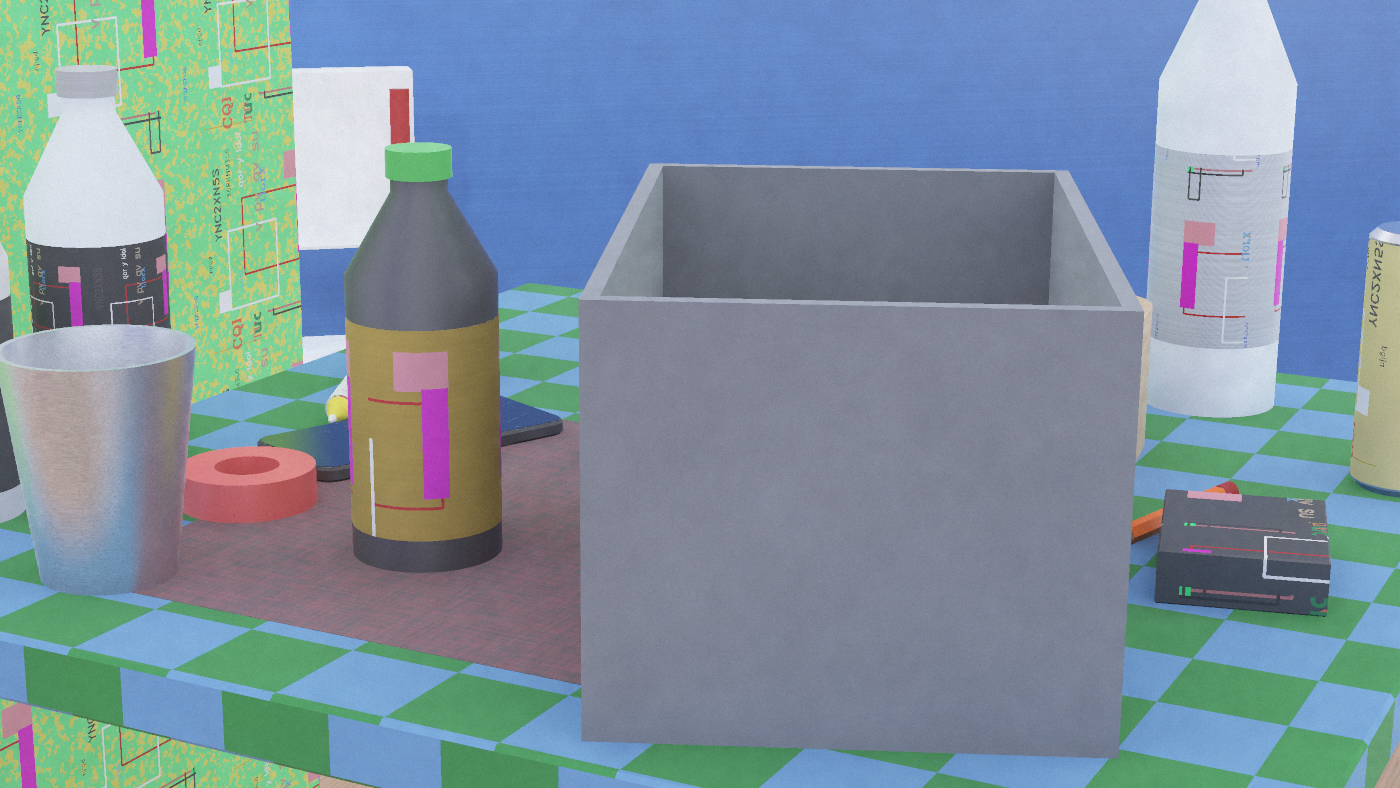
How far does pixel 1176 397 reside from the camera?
1.32 meters

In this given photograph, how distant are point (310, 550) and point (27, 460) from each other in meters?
0.14

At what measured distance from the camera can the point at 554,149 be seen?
12.306ft

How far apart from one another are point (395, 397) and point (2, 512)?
226 mm

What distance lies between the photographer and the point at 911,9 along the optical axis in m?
3.83

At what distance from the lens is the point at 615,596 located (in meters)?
0.86

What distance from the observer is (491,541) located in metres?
1.07

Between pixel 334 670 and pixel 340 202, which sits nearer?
pixel 334 670

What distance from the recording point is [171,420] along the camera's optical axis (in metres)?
1.01

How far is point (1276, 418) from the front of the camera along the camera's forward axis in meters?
1.32

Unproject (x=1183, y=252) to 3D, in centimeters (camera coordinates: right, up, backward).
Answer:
(27.2, 8.0, -130.3)

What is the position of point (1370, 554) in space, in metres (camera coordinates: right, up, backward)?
(0.315, -0.075, -1.088)

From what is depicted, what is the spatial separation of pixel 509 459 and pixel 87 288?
0.23 m

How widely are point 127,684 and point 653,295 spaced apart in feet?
0.97

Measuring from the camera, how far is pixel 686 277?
44.22 inches

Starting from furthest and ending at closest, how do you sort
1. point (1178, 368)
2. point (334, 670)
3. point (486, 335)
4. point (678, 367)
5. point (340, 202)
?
point (340, 202), point (1178, 368), point (486, 335), point (334, 670), point (678, 367)

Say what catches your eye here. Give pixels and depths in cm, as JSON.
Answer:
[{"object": "cup", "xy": [101, 451], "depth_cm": 99.7}, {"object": "box", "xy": [1243, 553], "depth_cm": 101.1}]

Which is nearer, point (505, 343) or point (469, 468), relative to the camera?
point (469, 468)
